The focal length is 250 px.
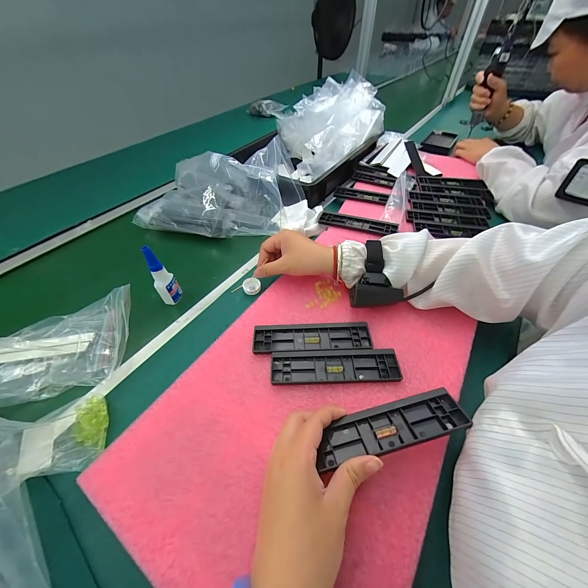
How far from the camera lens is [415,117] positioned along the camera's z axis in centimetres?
153.2

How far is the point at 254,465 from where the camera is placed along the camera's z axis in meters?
0.258

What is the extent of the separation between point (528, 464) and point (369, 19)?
163.7cm

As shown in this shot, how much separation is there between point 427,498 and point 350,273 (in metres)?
0.266

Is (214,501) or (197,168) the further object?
(197,168)

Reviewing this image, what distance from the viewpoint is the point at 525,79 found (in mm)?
1306

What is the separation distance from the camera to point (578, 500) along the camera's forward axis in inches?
6.28

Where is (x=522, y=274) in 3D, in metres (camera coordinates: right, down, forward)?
(0.247, -0.021, 0.272)

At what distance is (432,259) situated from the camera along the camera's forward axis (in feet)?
1.133

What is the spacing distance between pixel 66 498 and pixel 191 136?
1139mm

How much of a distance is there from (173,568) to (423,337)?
35.7 cm

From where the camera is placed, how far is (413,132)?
0.919 m

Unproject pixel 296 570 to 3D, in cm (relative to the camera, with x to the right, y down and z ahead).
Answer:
(0.1, 18.0, 16.4)

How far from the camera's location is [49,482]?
0.262m

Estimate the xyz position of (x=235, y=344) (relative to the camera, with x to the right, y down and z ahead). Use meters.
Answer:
(-0.081, 0.071, 0.352)

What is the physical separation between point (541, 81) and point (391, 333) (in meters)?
1.921

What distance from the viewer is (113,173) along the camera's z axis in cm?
91.3

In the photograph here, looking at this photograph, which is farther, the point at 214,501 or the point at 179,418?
the point at 179,418

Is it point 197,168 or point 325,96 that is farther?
point 325,96

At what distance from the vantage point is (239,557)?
0.703ft

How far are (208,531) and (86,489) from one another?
0.418ft

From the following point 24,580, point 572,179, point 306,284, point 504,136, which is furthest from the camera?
point 504,136

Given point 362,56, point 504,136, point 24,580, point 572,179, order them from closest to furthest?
1. point 24,580
2. point 572,179
3. point 504,136
4. point 362,56
